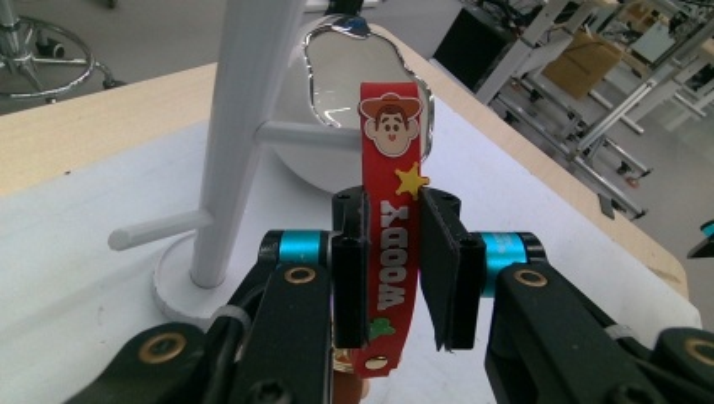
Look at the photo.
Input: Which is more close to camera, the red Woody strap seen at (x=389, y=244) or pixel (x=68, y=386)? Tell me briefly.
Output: It's the red Woody strap seen at (x=389, y=244).
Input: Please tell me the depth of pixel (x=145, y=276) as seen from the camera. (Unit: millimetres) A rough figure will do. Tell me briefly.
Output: I'd say 211mm.
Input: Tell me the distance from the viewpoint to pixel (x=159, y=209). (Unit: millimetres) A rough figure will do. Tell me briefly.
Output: About 238mm.
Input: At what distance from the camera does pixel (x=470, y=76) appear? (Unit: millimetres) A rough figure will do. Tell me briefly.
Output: Looks like 1904mm.
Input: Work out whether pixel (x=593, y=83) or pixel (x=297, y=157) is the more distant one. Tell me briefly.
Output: Pixel (x=593, y=83) is the farther one.
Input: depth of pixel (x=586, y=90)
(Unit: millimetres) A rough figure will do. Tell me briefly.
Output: 2618mm, roughly.
